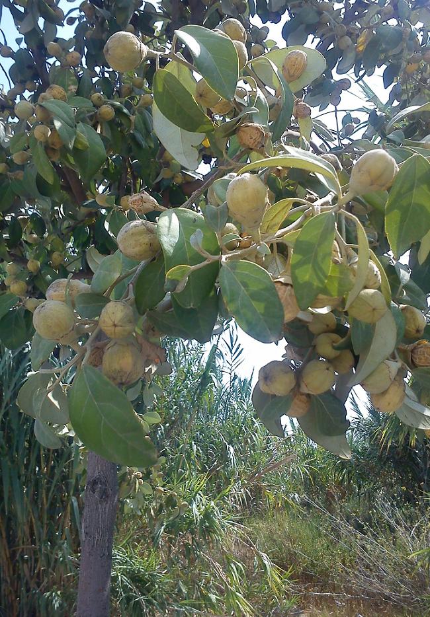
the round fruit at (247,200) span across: 2.2 cm
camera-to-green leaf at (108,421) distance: 48.9 cm
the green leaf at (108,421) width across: 3.4 cm
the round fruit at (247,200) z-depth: 47.8 cm
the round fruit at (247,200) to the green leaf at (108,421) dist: 14.4 cm
